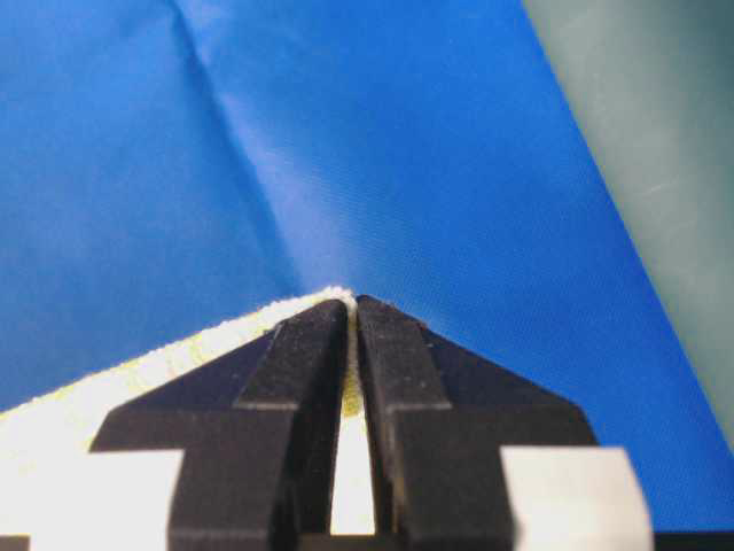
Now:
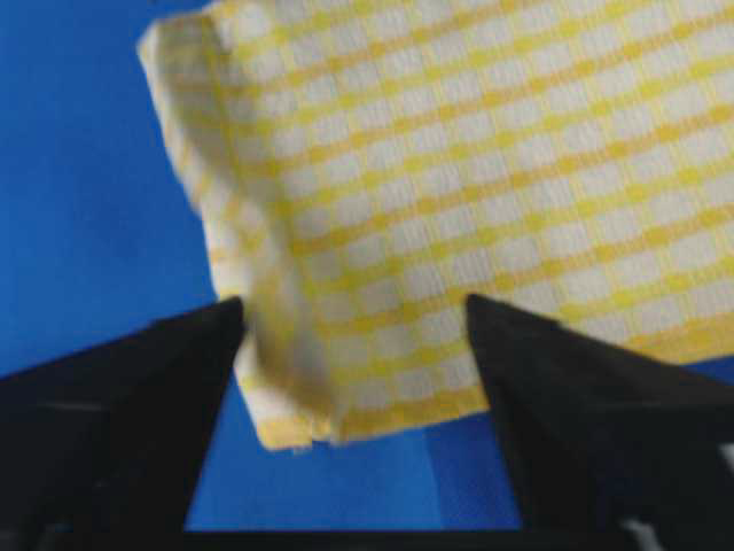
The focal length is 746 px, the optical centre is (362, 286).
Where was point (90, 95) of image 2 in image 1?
out of view
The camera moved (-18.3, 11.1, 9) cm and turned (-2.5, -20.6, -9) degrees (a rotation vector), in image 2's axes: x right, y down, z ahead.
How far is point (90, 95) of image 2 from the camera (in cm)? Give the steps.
Same point in image 1: out of view, so can't triangulate
Depth ≈ 27.1 cm
